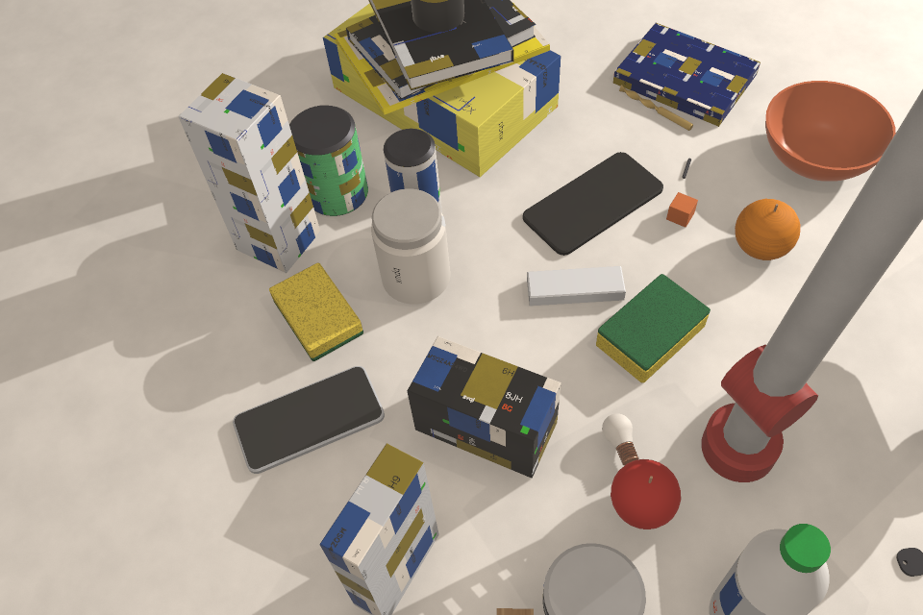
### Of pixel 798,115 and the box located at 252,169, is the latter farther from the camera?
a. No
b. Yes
a

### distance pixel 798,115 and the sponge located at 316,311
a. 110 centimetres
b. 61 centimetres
b

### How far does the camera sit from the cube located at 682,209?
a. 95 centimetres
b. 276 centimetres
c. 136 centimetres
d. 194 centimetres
a

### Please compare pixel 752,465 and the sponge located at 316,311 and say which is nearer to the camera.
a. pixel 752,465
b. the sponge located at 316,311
a

